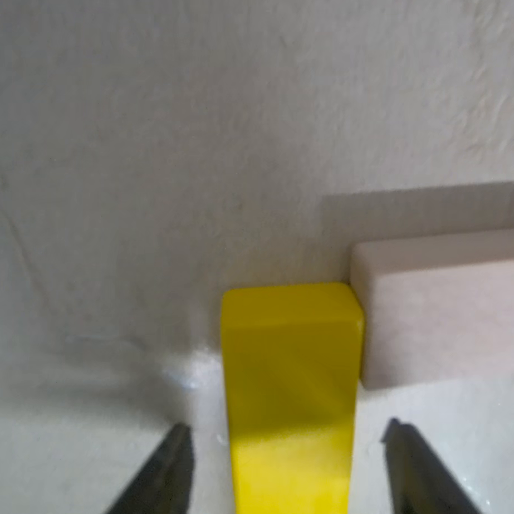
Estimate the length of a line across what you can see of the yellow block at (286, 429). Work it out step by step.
Physical span ≈ 2.8 cm
Edge pixels: (229, 429), (352, 429)
Apparent span = 352 - 229 = 123 px
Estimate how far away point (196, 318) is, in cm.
9.1
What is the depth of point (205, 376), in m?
0.097
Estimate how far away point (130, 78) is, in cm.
7.1
